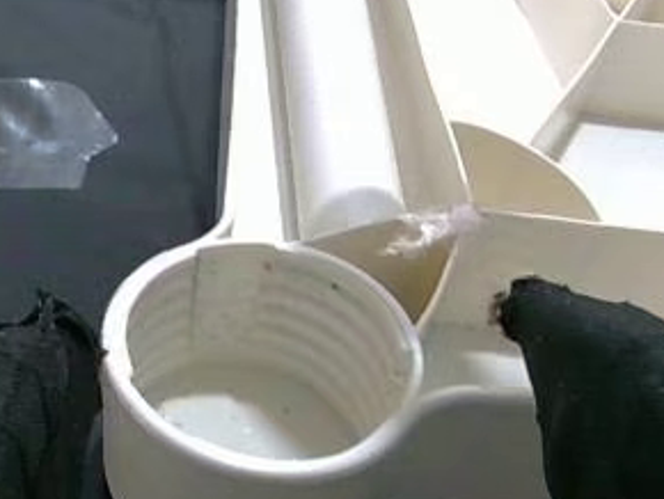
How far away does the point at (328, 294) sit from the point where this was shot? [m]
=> 0.158m.
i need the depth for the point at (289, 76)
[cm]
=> 21.8cm.
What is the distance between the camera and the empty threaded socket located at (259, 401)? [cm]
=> 16.5cm.
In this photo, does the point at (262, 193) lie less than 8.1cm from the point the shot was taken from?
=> Nope.
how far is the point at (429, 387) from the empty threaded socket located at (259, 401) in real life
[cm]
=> 3.3cm.
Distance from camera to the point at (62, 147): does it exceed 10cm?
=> Yep.
